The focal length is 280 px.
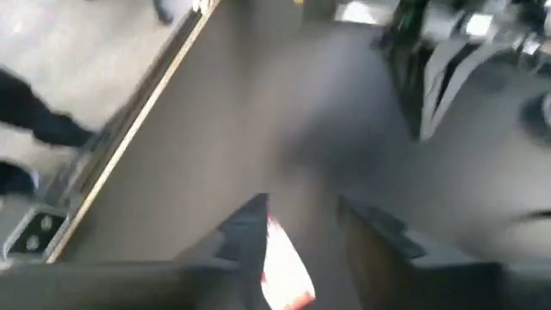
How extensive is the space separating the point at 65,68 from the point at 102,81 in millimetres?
185

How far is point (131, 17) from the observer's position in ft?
4.73

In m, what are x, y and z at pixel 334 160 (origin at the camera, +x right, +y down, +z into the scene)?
(0.064, 0.007, 0.324)

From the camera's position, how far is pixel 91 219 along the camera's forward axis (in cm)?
27.5

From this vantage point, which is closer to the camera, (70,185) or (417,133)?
(417,133)

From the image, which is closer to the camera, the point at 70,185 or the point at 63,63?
the point at 70,185

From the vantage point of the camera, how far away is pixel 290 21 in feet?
1.30

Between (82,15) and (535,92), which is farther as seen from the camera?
(82,15)

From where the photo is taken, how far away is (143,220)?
28.0 cm

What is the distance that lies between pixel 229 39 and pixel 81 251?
298 millimetres

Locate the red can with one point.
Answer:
[280, 271]

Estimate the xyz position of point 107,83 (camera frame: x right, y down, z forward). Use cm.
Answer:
(-80.6, -33.1, 129.8)

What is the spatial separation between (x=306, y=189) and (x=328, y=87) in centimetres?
14.1

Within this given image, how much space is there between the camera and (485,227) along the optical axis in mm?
313

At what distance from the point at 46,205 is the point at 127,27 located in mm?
1483

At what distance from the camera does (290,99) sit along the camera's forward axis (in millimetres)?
349

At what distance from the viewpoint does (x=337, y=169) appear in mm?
320

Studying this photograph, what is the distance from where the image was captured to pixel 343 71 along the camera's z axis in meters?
0.37
